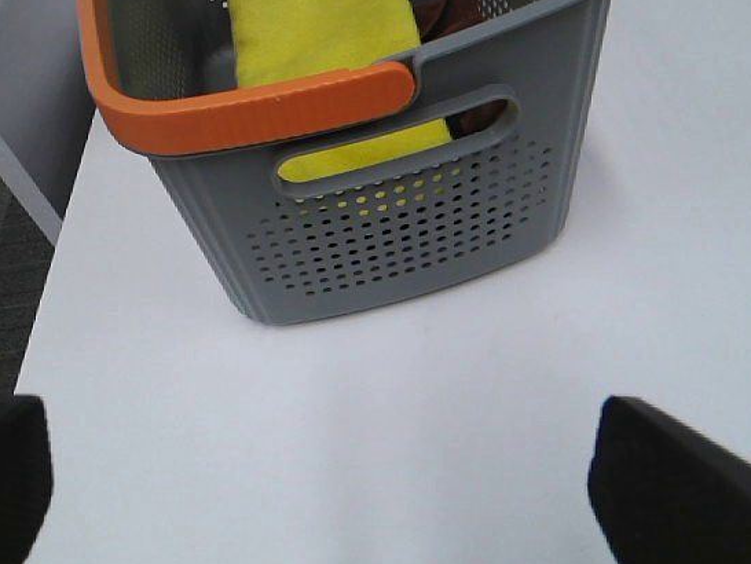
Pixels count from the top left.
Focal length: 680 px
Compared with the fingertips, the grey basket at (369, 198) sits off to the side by 2.6 centimeters to the right.
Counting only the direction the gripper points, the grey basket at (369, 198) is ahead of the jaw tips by 23.8 centimeters.
